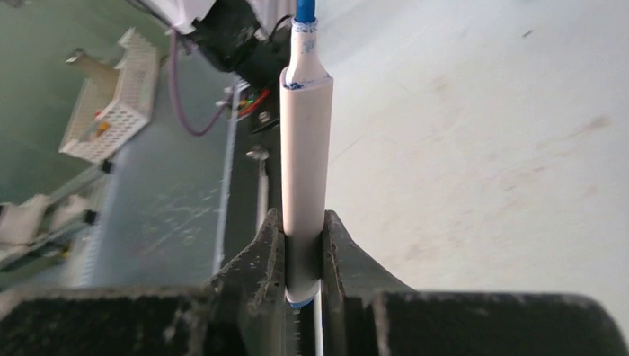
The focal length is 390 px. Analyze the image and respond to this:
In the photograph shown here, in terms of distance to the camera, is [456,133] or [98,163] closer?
[456,133]

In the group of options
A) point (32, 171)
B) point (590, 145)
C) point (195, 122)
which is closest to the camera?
point (590, 145)

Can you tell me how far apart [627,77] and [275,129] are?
37.7 centimetres

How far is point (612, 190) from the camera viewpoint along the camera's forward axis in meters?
0.27

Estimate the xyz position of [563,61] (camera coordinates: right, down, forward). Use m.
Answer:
(0.213, -0.099, 0.329)

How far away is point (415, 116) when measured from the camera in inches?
15.76

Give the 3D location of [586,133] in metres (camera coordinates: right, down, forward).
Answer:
(0.206, -0.034, 0.294)

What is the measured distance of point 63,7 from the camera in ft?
4.29

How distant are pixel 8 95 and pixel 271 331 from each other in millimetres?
1778

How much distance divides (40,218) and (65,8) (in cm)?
81.0

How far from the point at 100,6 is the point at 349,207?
1.40 m

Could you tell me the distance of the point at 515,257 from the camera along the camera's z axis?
28.8cm

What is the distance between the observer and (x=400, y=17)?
1.584 ft

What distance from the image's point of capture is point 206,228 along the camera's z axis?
527 mm

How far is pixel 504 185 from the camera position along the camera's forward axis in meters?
0.32

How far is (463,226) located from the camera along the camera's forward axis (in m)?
0.32

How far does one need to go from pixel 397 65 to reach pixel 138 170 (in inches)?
21.40

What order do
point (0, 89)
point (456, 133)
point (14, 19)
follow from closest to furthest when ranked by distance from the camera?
point (456, 133)
point (14, 19)
point (0, 89)

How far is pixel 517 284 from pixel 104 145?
0.84m

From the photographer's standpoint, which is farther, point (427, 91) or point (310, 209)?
point (427, 91)

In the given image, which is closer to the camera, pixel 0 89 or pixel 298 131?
pixel 298 131

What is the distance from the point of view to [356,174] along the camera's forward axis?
415mm

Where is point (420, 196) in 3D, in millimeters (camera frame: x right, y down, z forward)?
(97, 17, 357)
